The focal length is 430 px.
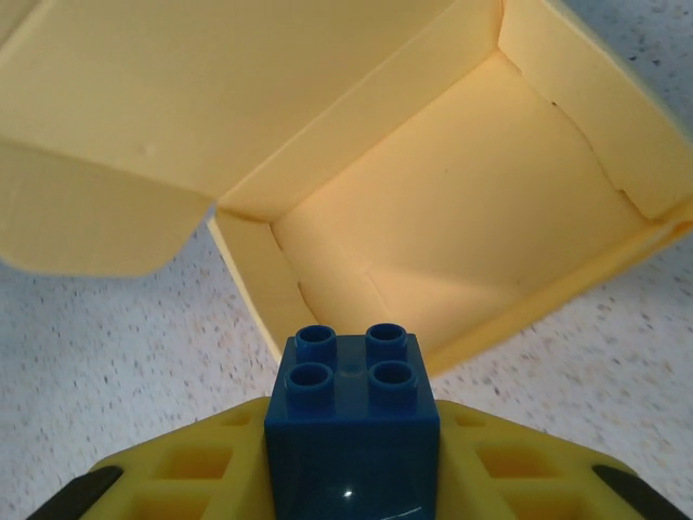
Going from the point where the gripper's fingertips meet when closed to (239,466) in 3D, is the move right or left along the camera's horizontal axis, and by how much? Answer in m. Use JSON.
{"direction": "left", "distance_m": 0.018}

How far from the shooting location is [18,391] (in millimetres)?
292

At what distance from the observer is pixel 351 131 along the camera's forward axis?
193 millimetres

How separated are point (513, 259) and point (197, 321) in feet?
0.56

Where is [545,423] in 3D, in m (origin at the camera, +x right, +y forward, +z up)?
(0.081, 0.173, -0.065)

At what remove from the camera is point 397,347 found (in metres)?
0.09

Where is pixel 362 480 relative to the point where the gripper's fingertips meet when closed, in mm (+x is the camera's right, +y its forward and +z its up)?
(1, -17, -4)

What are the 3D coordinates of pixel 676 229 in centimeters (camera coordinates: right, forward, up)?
(10.1, 12.9, 1.1)

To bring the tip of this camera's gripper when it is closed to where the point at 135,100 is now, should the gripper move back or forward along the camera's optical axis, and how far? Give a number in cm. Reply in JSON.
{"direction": "forward", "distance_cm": 3.0}

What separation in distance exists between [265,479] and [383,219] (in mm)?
143

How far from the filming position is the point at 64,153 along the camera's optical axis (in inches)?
4.78

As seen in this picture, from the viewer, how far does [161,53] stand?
116 millimetres

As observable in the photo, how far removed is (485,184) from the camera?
0.19 m

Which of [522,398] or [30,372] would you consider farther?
[30,372]

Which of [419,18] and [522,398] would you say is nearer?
[419,18]

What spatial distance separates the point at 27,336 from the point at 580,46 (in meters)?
0.36

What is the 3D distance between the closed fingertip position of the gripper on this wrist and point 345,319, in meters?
0.12

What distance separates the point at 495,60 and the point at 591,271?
0.10 meters

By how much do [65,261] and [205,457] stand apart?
0.10 m

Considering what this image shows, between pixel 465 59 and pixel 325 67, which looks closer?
pixel 325 67

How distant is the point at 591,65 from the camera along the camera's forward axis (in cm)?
14.2

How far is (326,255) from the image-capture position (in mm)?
213

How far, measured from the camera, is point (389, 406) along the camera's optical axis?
7.7 cm

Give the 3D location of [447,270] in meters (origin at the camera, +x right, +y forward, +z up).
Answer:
(0.045, 0.191, -0.003)

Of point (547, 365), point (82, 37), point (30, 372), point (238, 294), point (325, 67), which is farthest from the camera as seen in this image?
point (30, 372)

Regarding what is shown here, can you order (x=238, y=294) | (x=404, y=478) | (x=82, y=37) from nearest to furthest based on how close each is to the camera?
(x=404, y=478) < (x=82, y=37) < (x=238, y=294)

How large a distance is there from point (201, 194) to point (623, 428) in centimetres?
19.3
